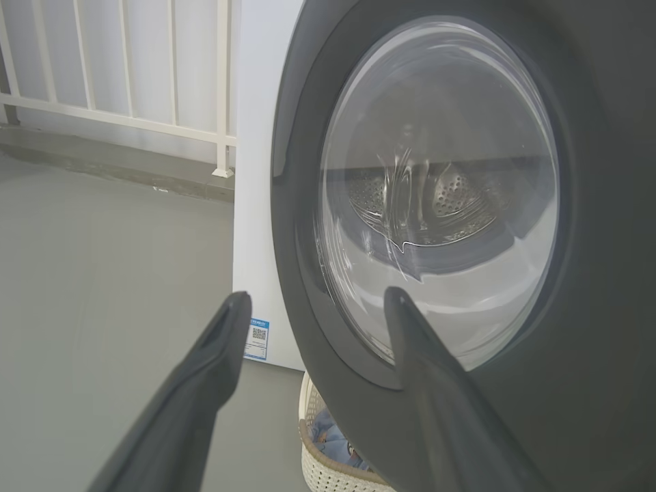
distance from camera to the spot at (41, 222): 1031 mm.
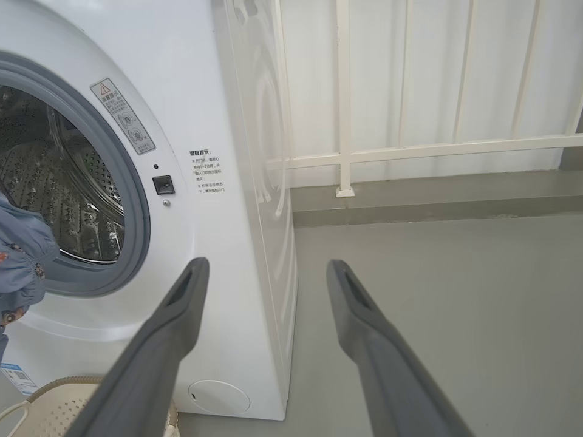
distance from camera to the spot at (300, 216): 1119 mm.
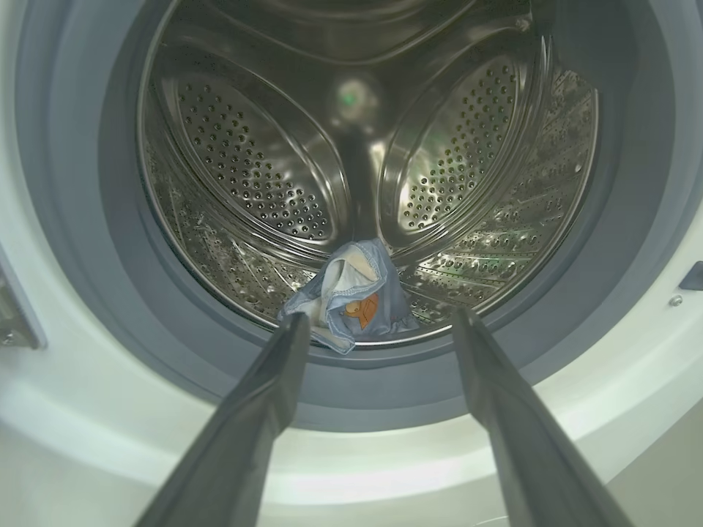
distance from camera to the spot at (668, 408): 281 mm.
